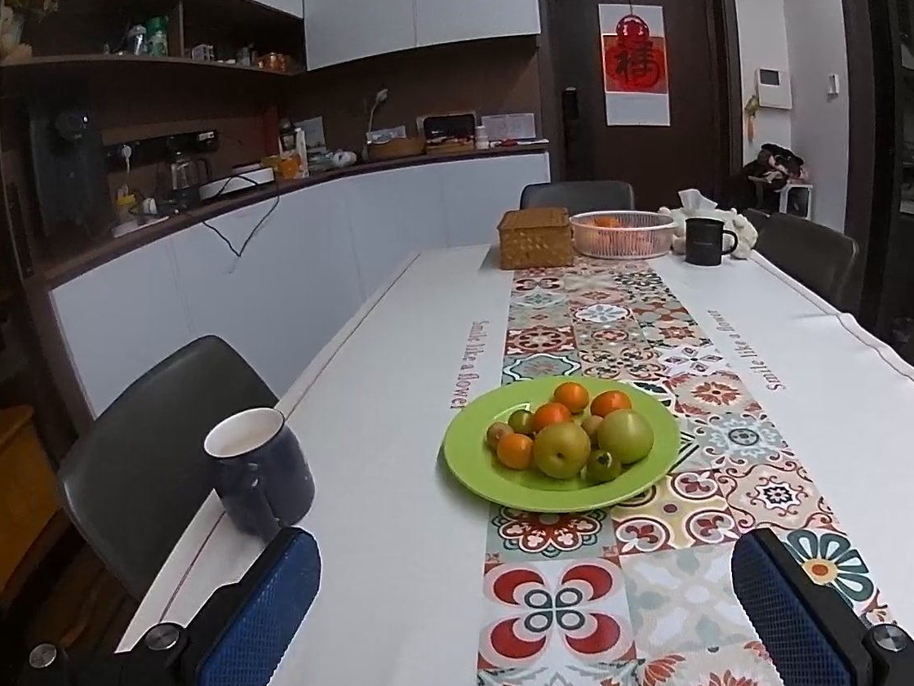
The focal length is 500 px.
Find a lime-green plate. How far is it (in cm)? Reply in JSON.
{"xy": [529, 492], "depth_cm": 40.5}
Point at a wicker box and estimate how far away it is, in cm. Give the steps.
Position in the image: (533, 238)
Endpoints: (499, 240), (571, 235)
Span in pixels = sqrt((571 - 499)^2 + (240 - 235)^2) = 72 px
Actual span: about 15.3 cm
Depth = focal length * actual span / span in pixels = 500 * 15.3 / 72 = 106.2 cm
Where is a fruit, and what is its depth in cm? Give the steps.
Position in the image: (561, 452)
Endpoints: (538, 468), (583, 432)
Span in pixels = sqrt((583 - 538)^2 + (468 - 432)^2) = 58 px
Actual span: about 4.8 cm
Depth = focal length * actual span / span in pixels = 500 * 4.8 / 58 = 41.4 cm
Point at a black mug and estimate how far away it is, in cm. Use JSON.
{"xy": [705, 233], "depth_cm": 99.8}
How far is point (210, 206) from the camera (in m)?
1.094
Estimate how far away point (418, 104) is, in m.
2.036
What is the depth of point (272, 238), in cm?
137.7
